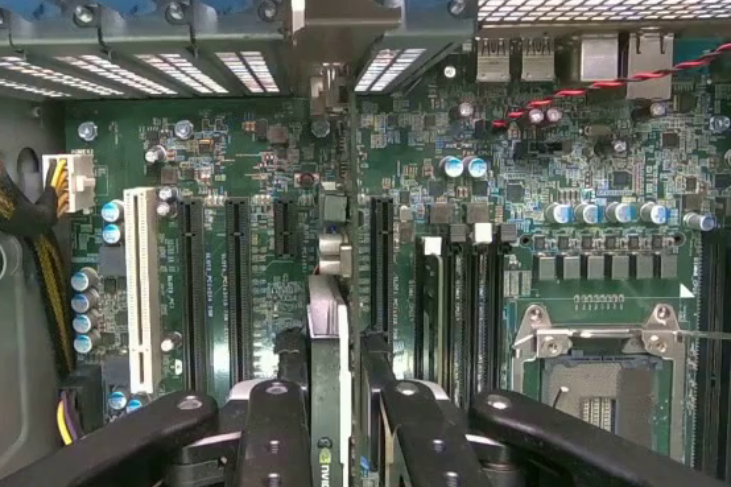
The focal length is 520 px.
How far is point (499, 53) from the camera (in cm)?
20.3
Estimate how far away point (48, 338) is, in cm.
21.9
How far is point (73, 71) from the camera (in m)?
0.151
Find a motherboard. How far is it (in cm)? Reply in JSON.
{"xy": [507, 227], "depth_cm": 20.3}
